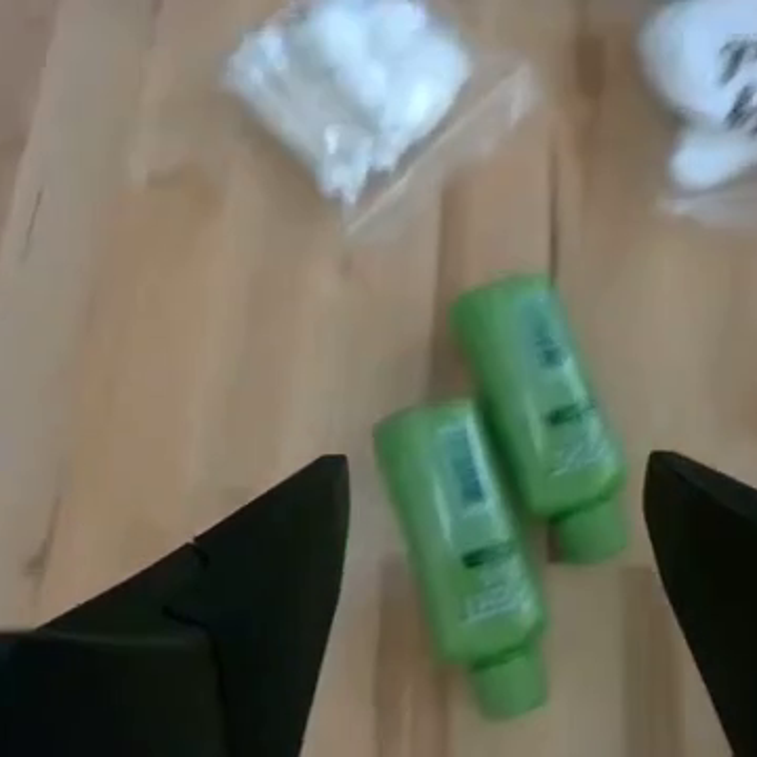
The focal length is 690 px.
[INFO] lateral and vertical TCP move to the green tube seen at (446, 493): Left by 11mm; down by 56mm
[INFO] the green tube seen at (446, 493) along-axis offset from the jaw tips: 96mm
